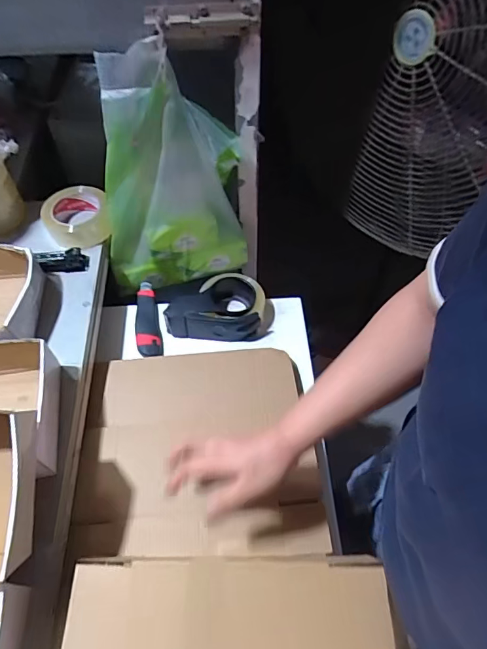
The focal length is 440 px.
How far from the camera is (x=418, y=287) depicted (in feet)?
1.42

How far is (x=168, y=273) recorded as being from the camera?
2.764 ft

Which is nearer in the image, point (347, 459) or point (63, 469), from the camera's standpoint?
point (63, 469)

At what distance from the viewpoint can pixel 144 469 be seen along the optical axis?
57.6 centimetres

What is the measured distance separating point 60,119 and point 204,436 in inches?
25.42

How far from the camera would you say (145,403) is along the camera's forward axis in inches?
24.91

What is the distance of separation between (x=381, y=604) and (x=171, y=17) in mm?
733

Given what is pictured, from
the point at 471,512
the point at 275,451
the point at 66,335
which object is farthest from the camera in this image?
the point at 66,335

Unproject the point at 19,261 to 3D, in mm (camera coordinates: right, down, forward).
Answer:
(-347, -98, 683)

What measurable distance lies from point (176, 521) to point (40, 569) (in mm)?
154

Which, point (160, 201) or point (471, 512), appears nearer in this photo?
point (471, 512)

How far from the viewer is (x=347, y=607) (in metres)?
0.45

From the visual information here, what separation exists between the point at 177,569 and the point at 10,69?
102.2 cm

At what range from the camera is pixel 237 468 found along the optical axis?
1.505 feet

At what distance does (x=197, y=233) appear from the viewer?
2.685ft

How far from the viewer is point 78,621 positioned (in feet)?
1.41

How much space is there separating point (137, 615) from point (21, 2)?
71.1 cm

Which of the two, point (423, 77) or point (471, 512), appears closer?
point (471, 512)

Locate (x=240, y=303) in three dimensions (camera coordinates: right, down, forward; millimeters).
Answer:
(-5, -36, 774)

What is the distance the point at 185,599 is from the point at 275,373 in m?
0.31

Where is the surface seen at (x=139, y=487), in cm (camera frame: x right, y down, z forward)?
(-13.3, 21.0, 56.5)

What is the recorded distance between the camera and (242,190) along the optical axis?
815 millimetres

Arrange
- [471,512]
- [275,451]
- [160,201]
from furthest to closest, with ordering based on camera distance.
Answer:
1. [160,201]
2. [275,451]
3. [471,512]
